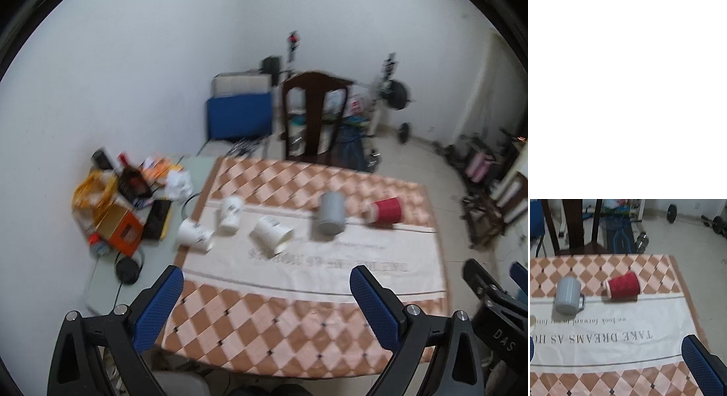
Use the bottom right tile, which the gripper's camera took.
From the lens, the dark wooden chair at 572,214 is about 113.8 cm away.
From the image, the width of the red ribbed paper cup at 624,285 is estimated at 8.1 cm.
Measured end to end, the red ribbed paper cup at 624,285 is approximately 12.0 cm.
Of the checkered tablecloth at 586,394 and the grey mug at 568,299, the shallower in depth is the checkered tablecloth.
